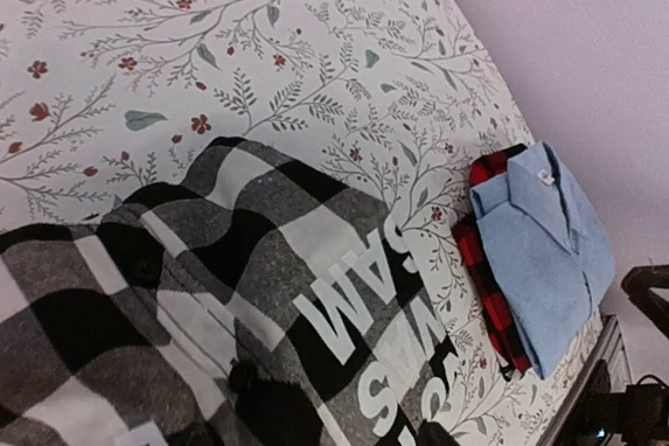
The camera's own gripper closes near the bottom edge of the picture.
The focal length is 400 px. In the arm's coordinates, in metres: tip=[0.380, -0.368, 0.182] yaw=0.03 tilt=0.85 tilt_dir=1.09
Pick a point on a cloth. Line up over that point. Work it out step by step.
Cloth: at (544, 238)
Where the gripper would land: (258, 416)
Offset right in the picture: about 0.336 m
Offset up in the picture: about 0.124 m
Picture right, in the arm's axes = (cos(yaw), sin(yaw)) = (cos(0.03), sin(0.03)) = (1.000, 0.030)
Picture up, in the arm's axes = (-sin(yaw), cos(yaw)) = (-0.030, 1.000)
Move = offset right * picture right + offset up * picture up = 0.336 * (1.000, 0.030) + 0.124 * (-0.030, 1.000) = (0.332, 0.134) m
Goal = tip + move = (0.380, -0.368) + (0.332, 0.134) = (0.712, -0.234) m
Distance to move = sqrt(0.332^2 + 0.134^2) = 0.358 m
Lined up before moving (within 0.02 m)? 0.358 >= 0.02, so no
